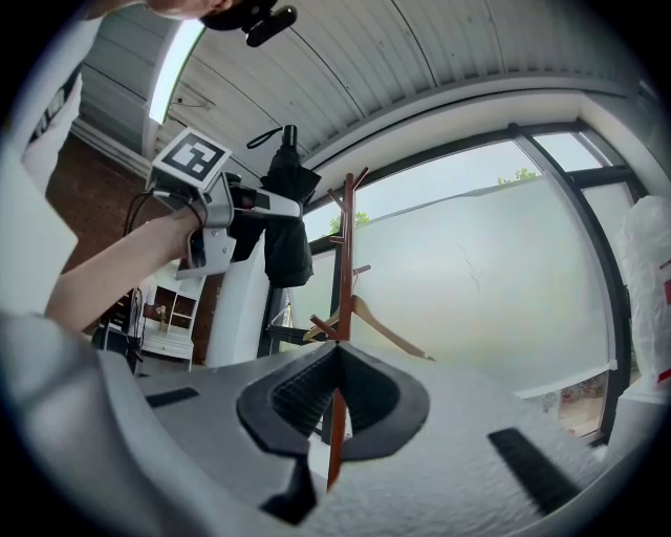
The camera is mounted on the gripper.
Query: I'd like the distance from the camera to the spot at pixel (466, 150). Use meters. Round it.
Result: Roughly 0.90 m.
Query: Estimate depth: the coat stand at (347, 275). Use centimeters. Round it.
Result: Somewhere near 38 cm.
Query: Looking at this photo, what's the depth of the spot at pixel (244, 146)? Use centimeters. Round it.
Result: That's 138 cm.
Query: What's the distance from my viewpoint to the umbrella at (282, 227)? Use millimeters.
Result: Close to 211 mm.
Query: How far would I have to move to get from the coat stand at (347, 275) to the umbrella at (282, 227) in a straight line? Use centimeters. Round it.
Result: They're about 21 cm apart.
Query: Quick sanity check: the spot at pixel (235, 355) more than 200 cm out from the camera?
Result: no
